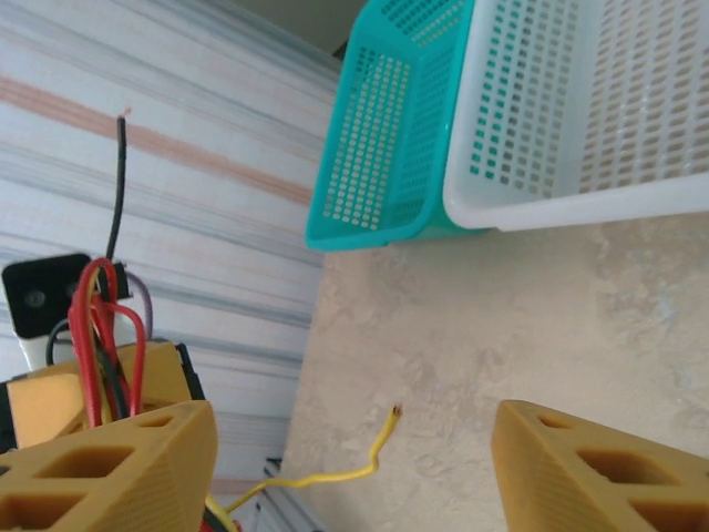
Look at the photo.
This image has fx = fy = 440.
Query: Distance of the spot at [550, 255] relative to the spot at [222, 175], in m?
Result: approx. 0.562 metres
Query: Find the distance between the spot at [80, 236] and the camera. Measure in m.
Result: approx. 0.642 metres
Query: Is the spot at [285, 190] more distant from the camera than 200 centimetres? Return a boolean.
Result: false
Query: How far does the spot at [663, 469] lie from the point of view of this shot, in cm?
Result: approx. 6.4 centimetres
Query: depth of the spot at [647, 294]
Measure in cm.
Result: approx. 29.5 centimetres
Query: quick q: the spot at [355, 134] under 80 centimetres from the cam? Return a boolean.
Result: true
